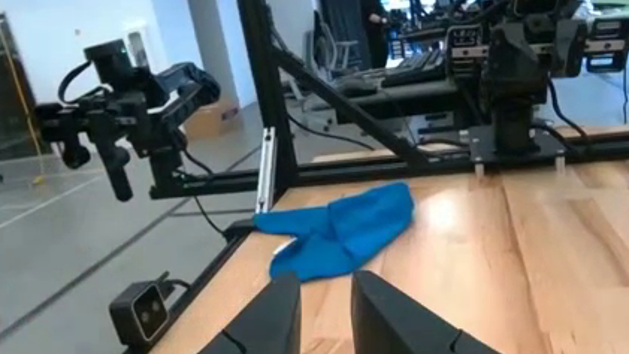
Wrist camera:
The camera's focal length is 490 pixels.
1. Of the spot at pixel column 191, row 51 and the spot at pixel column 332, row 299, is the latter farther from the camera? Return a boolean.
false
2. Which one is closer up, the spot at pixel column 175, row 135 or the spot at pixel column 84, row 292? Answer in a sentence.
Comparing the spot at pixel column 175, row 135 and the spot at pixel column 84, row 292, the smaller distance from the camera belongs to the spot at pixel column 175, row 135.
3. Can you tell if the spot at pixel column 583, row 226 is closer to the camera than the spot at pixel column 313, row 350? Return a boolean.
false
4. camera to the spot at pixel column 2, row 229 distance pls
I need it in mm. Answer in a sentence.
Seen from the camera, the spot at pixel column 2, row 229 lies at a depth of 3565 millimetres.
